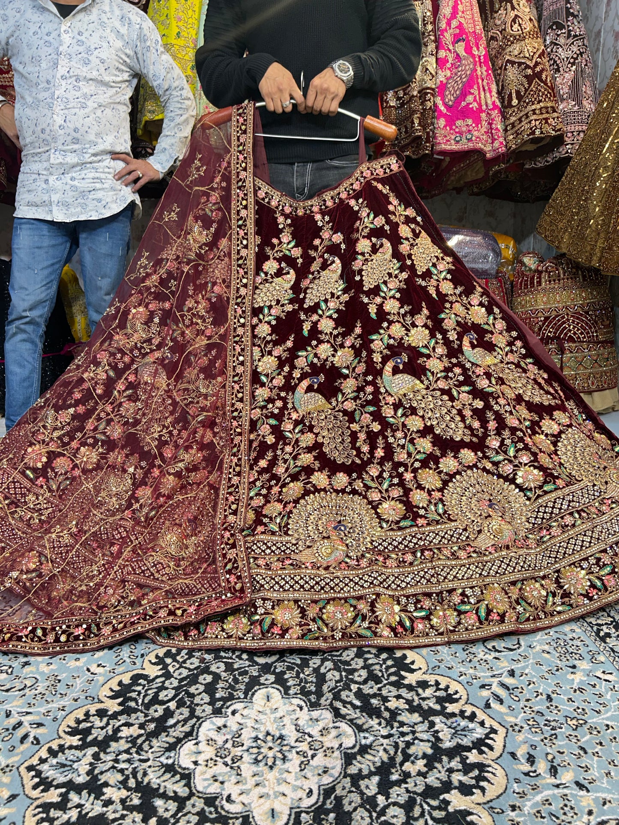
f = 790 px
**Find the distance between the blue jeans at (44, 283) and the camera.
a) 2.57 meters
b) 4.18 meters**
a) 2.57 meters

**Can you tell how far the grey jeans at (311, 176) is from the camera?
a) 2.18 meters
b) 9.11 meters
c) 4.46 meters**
a) 2.18 meters

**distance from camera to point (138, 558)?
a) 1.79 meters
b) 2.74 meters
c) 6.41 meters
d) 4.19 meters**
a) 1.79 meters

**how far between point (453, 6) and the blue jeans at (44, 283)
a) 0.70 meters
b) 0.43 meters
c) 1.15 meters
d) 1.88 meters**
d) 1.88 meters

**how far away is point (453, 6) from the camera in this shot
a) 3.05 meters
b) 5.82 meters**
a) 3.05 meters

